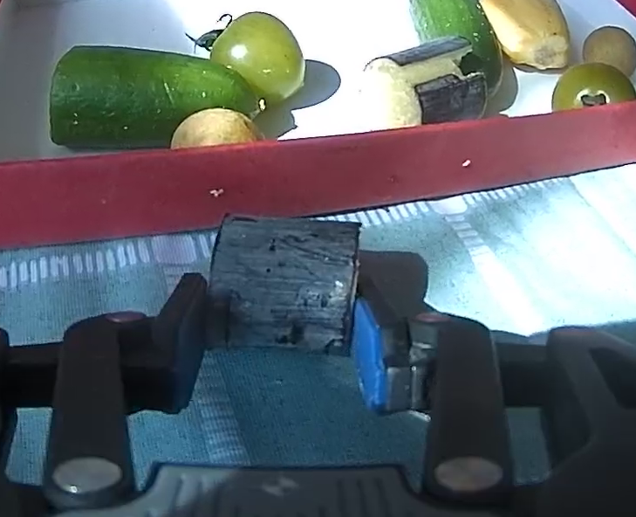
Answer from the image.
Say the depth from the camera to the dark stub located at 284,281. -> Roughly 6 in
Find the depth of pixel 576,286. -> Roughly 8 in
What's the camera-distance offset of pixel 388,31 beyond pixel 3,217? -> Roughly 5 in
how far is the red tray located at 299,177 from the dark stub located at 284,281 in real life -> Roughly 2 in
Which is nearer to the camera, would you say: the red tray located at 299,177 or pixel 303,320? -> Pixel 303,320
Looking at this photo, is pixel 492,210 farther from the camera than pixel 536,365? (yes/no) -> Yes
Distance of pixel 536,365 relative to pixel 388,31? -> Roughly 9 in
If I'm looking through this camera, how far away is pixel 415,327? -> Roughly 4 in
